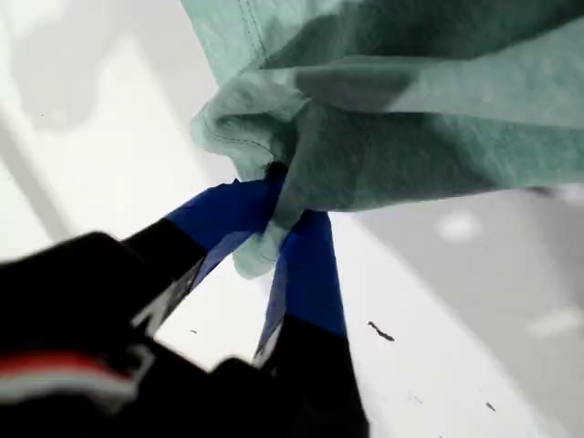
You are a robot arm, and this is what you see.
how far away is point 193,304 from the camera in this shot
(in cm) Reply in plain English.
In this image, the depth of point 193,304 is roughly 23.6 centimeters.

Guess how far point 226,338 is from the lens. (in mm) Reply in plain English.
The depth of point 226,338 is 238 millimeters.

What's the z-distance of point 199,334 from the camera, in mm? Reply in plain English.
The z-distance from the camera to point 199,334 is 251 millimeters.

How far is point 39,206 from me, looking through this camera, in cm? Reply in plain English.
The camera is separated from point 39,206 by 26.6 centimeters.

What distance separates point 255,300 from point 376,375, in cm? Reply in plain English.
Between point 255,300 and point 376,375, the distance is 6.2 centimeters.

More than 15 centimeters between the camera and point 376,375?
yes

